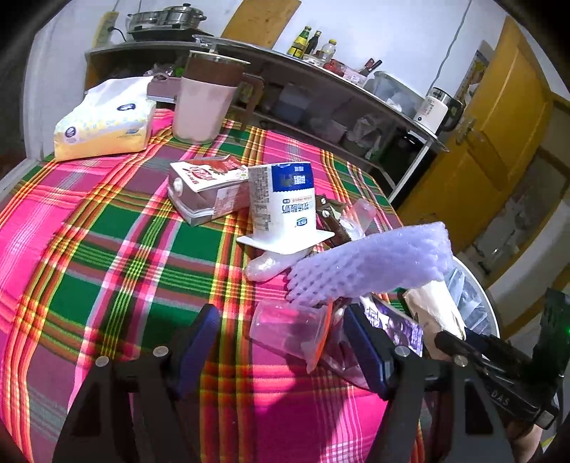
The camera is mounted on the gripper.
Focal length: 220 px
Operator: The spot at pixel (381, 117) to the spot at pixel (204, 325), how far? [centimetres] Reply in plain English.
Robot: A string stretched from the spot at pixel (381, 117) to the spot at pixel (204, 325) would measure 118.8 cm.
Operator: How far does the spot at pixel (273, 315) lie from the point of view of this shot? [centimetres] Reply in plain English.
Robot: Relative to the camera, the spot at pixel (273, 315) sits at a depth of 14.1 cm.
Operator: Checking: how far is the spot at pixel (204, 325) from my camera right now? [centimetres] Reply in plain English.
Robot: In this image, the depth of the spot at pixel (204, 325) is roughly 9.3 cm.
